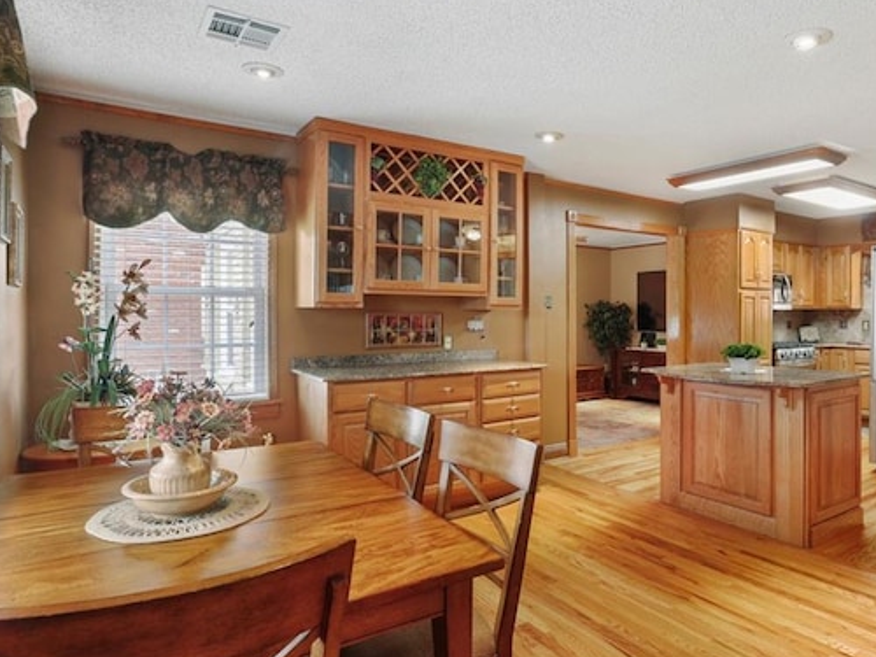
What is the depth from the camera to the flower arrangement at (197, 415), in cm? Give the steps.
Edges: (126, 405), (252, 420)
Real size across the line of sight ≈ 31.6 cm
Size in the image = √((252 − 126)² + (420 − 405)²) = 127 px
Focal length ≈ 600 px
Distance from the camera = focal length × real size ÷ size in the image = 600 × 31.6 ÷ 127 = 149.3 cm
